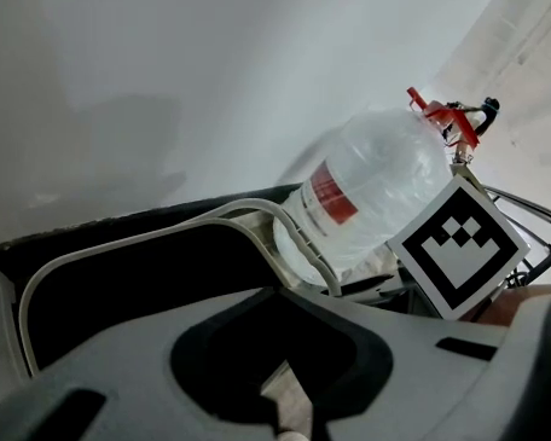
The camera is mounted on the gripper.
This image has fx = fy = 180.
Which is more close to camera, the spot at (270, 116) or the spot at (225, 174)?
The spot at (270, 116)

Which one is less deep in the scene, the spot at (347, 221) or the spot at (247, 105)?
The spot at (247, 105)

Range to the spot at (401, 121)?
~28.6cm

How far does the camera sit from the spot at (226, 125)?
~22.9cm

At what distance from the camera does the spot at (143, 138) appear?
~16.7cm

In the actual world, the spot at (347, 221) is how far from the spot at (225, 174)?
~26.2cm

